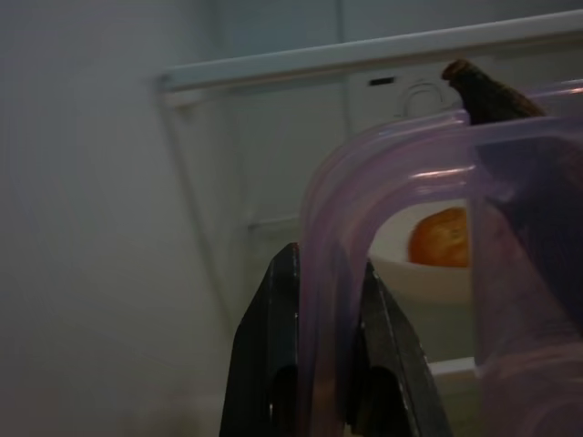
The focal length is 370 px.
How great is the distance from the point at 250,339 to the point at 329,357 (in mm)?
16

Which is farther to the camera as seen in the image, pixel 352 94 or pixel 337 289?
pixel 352 94

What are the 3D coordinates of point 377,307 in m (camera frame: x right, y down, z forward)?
(0.017, 0.017, 0.071)

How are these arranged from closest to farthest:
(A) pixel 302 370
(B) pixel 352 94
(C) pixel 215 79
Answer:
(A) pixel 302 370, (C) pixel 215 79, (B) pixel 352 94

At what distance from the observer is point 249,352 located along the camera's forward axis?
6.5 cm

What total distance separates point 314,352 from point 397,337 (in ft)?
0.052

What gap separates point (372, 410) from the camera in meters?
0.065

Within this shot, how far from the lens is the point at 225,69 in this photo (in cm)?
16.3

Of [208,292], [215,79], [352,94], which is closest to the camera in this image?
[215,79]

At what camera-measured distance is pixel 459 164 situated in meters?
0.073

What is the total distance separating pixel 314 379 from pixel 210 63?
14.3cm

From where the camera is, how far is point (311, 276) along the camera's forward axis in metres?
0.073

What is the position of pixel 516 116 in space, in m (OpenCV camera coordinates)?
(0.048, -0.022, 0.078)

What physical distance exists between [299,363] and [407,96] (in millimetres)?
382

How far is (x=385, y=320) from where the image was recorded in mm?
69

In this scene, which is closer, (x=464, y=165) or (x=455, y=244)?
(x=464, y=165)

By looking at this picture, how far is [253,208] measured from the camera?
1.506ft

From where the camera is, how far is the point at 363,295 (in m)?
0.073

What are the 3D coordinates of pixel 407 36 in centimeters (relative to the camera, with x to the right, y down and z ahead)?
(5.3, -8.3, 16.4)

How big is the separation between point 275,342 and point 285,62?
0.136 m

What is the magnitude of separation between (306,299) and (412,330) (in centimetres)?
2.1

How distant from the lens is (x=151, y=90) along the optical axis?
17.9 cm

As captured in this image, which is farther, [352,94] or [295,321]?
[352,94]
